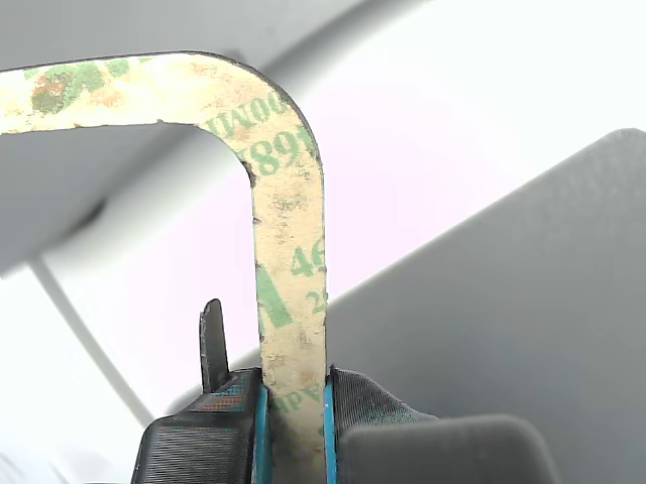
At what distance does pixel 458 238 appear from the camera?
0.251 metres

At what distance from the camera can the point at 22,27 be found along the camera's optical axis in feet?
0.669

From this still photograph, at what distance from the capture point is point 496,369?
261mm

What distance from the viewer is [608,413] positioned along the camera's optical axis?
25.8cm

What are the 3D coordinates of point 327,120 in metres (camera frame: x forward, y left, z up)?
(0.247, 0.003, 0.049)

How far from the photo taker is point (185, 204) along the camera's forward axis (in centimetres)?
26.6

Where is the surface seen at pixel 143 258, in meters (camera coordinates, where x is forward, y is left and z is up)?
(0.276, 0.078, 0.000)

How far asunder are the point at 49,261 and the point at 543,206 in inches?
8.12

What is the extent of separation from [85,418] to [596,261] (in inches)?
9.40

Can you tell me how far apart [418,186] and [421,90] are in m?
0.035

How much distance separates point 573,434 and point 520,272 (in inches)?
2.96

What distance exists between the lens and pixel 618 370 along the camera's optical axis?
0.253 m

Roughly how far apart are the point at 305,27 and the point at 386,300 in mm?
106

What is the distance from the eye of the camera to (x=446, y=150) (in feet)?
0.798

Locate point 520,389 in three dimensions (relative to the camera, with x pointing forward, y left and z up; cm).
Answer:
(26.2, -7.3, -5.2)

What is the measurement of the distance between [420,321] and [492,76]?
0.095 meters

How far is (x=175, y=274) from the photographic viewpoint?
0.275 meters

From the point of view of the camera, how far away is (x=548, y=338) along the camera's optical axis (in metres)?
0.255
